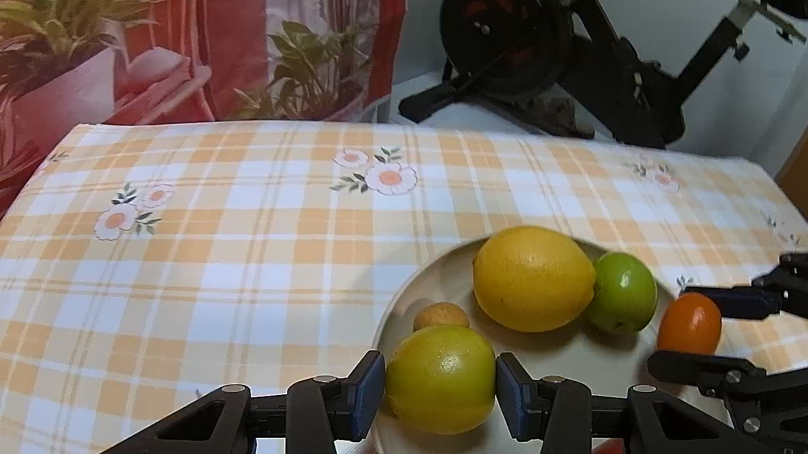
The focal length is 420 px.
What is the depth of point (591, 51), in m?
1.009
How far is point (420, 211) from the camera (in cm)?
28.5
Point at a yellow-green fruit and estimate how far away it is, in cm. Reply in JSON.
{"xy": [441, 379], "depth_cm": 13.9}
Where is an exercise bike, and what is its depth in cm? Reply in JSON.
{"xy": [558, 35], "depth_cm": 103.2}
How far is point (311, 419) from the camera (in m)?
0.082
